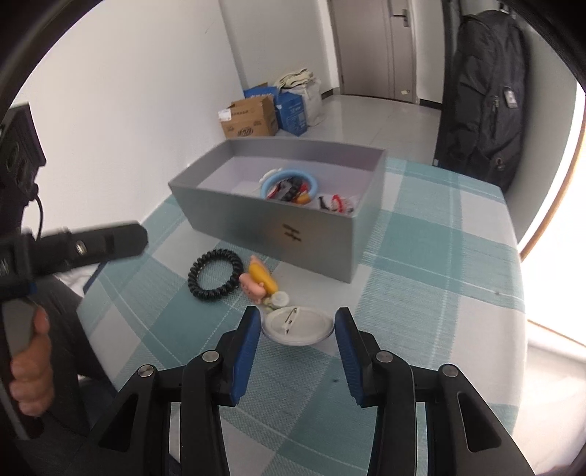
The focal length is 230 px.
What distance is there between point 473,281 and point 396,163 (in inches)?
7.23

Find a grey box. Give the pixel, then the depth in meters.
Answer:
[271, 223], 0.150 meters

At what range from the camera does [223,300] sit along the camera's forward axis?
0.17 metres

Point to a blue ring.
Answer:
[289, 179]

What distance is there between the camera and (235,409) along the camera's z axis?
4.42 inches

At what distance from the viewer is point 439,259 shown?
15.9 centimetres

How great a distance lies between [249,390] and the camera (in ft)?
0.40

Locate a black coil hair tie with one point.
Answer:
(214,272)

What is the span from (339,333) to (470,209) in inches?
7.98

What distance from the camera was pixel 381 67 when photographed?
158.1cm

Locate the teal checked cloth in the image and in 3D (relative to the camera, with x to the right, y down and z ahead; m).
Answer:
(439, 256), at (0.116, 0.002, 0.160)

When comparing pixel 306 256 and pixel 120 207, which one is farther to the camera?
pixel 120 207

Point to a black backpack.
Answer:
[483,88]

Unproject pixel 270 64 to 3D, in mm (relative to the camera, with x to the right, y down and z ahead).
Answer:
(-204, -1351, 1176)

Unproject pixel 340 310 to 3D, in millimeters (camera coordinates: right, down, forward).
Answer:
(22, 29, 112)

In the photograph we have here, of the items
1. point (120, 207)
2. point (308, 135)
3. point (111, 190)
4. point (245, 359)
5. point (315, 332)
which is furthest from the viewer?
point (308, 135)

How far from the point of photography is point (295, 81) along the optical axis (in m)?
1.11

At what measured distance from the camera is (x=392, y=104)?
67.43 inches

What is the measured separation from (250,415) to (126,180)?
1075mm

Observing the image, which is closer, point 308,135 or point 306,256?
point 306,256

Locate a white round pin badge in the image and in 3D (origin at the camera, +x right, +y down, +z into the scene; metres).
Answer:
(297, 326), at (-0.001, 0.039, 0.119)

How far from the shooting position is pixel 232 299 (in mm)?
166

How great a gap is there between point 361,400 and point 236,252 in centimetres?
16.4
